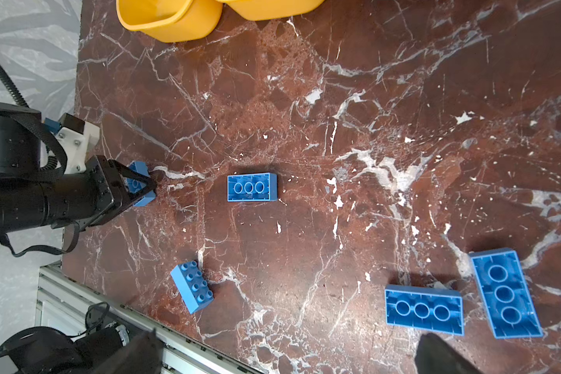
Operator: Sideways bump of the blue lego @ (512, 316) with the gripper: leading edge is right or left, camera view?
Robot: right
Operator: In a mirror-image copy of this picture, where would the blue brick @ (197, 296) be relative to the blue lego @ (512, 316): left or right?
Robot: right
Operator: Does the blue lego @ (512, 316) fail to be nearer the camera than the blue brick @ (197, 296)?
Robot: no
